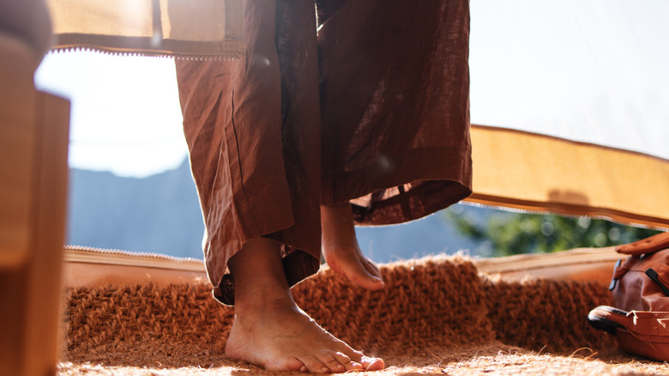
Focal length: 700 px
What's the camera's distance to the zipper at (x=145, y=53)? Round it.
94 cm
